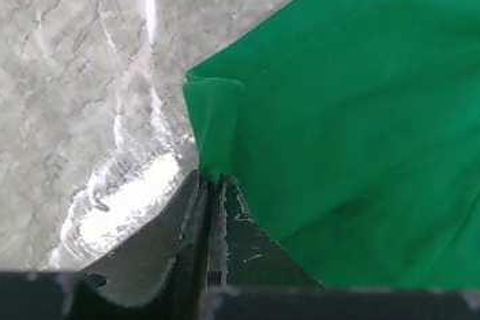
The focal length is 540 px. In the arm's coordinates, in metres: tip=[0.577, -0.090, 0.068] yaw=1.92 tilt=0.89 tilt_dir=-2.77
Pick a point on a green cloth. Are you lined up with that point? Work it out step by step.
Green cloth: at (415, 125)
Where the gripper would land if it went straight down: (224, 170)
Gap right in the image ≈ 0.068 m
Gap up in the image ≈ 0.018 m
Image right, in the arm's axes = (cos(yaw), sin(yaw)) = (cos(1.92), sin(1.92)) = (-0.342, 0.940)
Image up, in the arm's axes = (-sin(yaw), cos(yaw)) = (-0.940, -0.342)
Move = gap right × image right + gap up × image up = 0.068 × (-0.342, 0.940) + 0.018 × (-0.940, -0.342) = (-0.040, 0.058) m
Goal = tip + move = (0.577, -0.090) + (-0.040, 0.058) = (0.537, -0.032) m
Length of the move = √((-0.040)² + 0.058²) = 0.070 m
Lined up (within 0.02 m)? 0.070 ≥ 0.02, so no
